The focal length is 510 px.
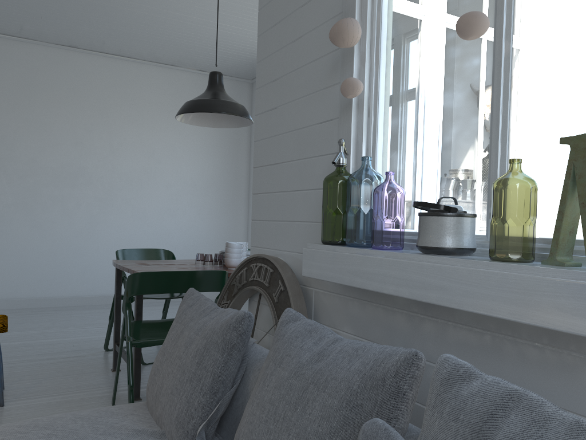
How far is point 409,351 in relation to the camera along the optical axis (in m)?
1.16

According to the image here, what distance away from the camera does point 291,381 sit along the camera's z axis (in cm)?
138

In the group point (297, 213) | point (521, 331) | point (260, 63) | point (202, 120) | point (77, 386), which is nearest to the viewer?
point (521, 331)

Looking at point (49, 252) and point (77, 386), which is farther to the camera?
point (49, 252)

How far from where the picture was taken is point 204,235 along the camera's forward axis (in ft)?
27.0

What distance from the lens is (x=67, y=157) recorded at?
7.21 metres

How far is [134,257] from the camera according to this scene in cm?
500

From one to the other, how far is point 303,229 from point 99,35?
5619 millimetres

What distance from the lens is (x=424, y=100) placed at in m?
1.80

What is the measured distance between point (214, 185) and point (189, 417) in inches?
268

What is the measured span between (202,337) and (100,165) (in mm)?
6282

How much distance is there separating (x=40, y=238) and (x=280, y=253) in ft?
18.6

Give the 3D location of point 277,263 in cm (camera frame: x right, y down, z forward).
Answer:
(-7, 17, 243)

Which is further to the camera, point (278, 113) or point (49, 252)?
point (49, 252)

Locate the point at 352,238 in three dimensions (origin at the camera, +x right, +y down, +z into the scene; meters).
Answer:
(0.92, 0.15, 7.90)

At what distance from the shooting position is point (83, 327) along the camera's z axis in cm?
591

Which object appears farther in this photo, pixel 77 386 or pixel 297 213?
pixel 77 386

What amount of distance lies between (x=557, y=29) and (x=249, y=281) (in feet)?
6.04

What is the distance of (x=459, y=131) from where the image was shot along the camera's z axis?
5.44 feet

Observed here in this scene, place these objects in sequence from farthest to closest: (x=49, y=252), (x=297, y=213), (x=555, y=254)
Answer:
(x=49, y=252) → (x=297, y=213) → (x=555, y=254)

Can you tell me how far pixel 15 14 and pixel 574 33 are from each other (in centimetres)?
657

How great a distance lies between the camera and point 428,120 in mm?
1780

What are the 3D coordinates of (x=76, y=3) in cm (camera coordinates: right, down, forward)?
(-242, -253, 568)
